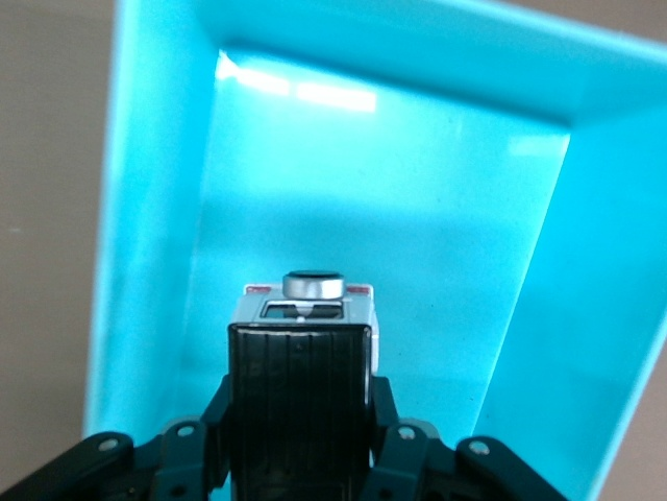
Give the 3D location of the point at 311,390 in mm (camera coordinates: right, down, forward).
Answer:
(-8, 42, 123)

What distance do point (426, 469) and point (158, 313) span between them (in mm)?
163

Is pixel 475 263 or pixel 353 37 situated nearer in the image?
pixel 353 37

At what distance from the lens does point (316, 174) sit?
9.73 inches

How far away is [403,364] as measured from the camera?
28.2 cm

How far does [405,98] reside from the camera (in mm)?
240

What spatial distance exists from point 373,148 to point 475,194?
72 mm

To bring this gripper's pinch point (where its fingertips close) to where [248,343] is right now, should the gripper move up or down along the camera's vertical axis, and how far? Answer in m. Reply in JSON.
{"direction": "up", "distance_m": 0.032}

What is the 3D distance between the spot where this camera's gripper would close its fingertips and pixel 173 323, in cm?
11.8

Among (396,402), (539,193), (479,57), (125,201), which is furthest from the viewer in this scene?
(396,402)

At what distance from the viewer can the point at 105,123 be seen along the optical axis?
23.3 cm

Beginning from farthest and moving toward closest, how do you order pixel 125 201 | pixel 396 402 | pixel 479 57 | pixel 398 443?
pixel 396 402
pixel 479 57
pixel 125 201
pixel 398 443

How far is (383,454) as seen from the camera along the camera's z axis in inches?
4.12

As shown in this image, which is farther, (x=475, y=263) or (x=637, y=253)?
(x=475, y=263)

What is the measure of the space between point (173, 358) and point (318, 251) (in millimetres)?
115

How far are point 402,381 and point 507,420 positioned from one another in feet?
0.23

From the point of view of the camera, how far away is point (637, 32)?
0.797ft

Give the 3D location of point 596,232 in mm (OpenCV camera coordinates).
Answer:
(141, -11, 216)

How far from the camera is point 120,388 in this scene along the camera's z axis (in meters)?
0.19

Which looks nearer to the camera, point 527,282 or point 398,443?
point 398,443

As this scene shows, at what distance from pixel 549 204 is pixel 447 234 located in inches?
2.73

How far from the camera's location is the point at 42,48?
0.22m

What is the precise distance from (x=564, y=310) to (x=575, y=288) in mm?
15

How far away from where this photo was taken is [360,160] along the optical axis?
0.25 m

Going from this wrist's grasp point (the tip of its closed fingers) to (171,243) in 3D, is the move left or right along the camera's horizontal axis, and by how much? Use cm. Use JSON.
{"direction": "left", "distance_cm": 7.6}

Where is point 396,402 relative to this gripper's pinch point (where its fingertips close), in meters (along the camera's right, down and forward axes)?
(0.054, 0.048, 0.125)

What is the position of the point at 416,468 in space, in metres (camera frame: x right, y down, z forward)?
(0.020, 0.053, 0.098)
